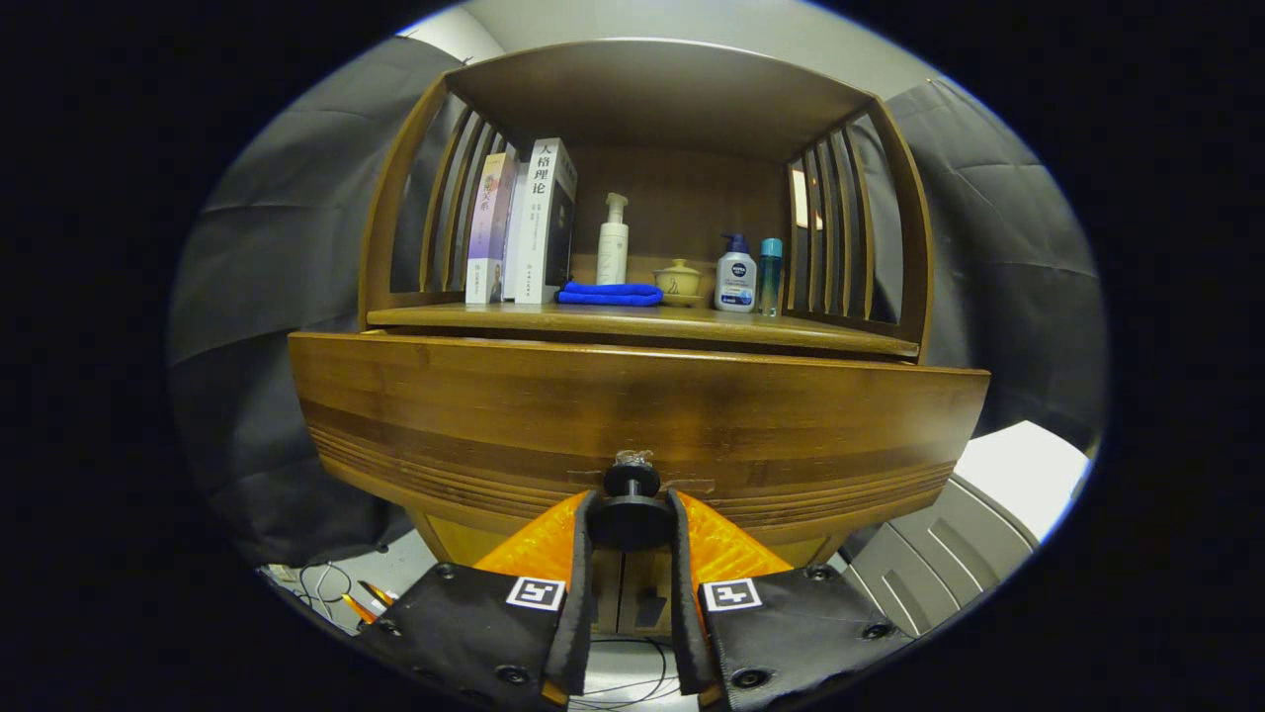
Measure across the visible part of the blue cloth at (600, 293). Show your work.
True size ≈ 13.4 cm
Opposite edges: (557, 292), (661, 295)
Apparent size = sqrt((661 - 557)^2 + (295 - 292)^2) = 104 px
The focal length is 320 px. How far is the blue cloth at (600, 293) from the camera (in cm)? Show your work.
Distance = focal length * true size / apparent size = 320 * 13.4 / 104 = 41.2 cm
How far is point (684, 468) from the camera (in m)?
0.16
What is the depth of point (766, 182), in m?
0.50
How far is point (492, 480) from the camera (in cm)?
16.4
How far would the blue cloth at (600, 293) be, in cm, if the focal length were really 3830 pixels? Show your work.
Distance = focal length * true size / apparent size = 3830 * 13.4 / 104 = 493.5 cm
